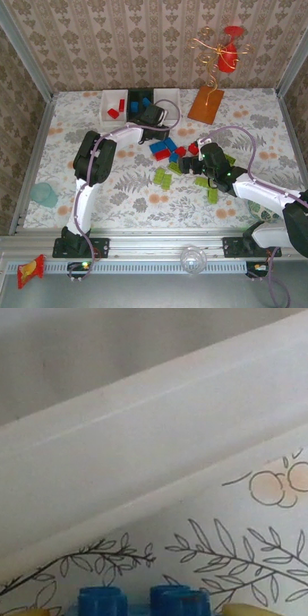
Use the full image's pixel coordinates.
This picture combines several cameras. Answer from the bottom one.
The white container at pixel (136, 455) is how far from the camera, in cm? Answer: 7.3
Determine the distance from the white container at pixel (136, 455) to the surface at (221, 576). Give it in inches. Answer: 2.0
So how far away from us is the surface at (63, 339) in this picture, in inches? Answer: 4.6
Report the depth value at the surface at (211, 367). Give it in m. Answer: 0.071
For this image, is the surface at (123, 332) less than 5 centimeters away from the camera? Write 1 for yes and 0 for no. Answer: 0
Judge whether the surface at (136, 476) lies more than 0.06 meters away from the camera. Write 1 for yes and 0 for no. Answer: 1
